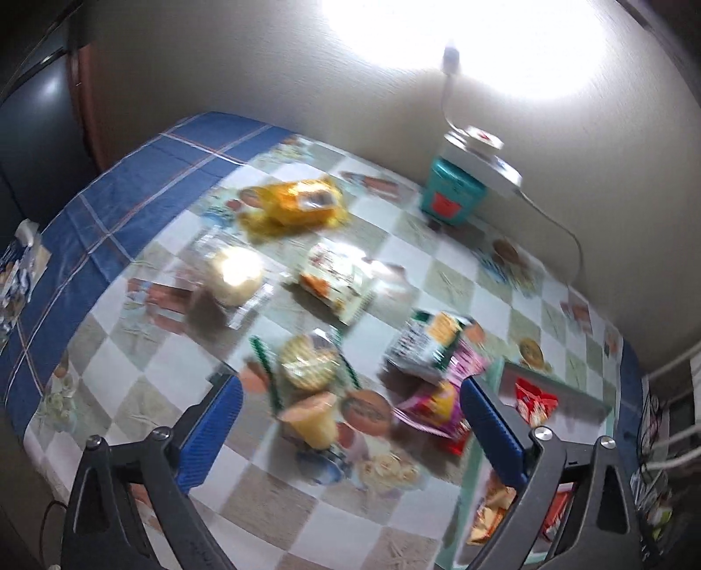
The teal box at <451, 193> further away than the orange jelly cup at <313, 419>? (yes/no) Yes
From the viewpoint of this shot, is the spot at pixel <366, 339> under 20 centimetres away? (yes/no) No
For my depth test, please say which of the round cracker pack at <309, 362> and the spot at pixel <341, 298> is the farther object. spot at pixel <341, 298>
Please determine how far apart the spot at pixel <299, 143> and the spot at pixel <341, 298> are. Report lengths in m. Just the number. 0.324
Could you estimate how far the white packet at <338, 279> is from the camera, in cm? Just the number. 27.1
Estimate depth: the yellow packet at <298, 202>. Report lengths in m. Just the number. 0.290
